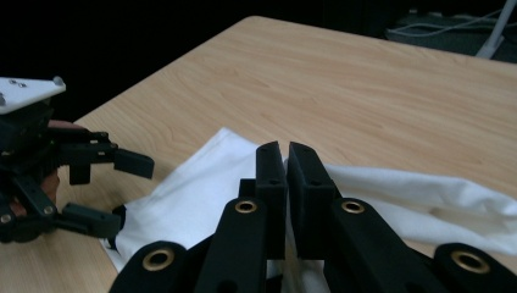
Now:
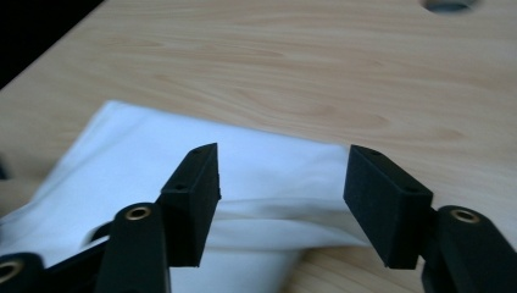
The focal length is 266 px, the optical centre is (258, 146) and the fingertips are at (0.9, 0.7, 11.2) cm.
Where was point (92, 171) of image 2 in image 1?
[205, 186]
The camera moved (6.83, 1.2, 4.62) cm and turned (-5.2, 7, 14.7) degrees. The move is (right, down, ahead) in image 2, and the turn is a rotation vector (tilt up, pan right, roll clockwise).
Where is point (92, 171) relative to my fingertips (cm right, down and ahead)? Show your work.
Same point in image 1: (205, 186)
Lens distortion: small
Corrected for the turn = (205, 186) rotated by (5.2, -7, -14.7) degrees = (181, 179)
Shift in x = 181 - 92 = 89 px
Pixels from centre = 181 - 258 = -77 px
Depth = (focal length * move right - pixels from centre * move ahead) / shift = (266 * 6.83 - (-77) * 4.62) / 89 = (1816.78 - (-355.74)) / 89 = 2172.52 / 89 = 24.4 cm
Right of the camera = (x - centre x) * depth / focal length = (92 - 258) * 24.4 / 266 = -15.2 cm
Down from the camera = (y - centre y) * depth / focal length = (171 - 146) * 24.4 / 266 = 2.3 cm
Offset = (right, down, depth) - fingertips = (-15.2, 2.3, 24.4) - (0.9, 0.7, 11.2) = (-16.1, 1.6, 13.2) cm
If I closed now, would that point be between the fingertips? no
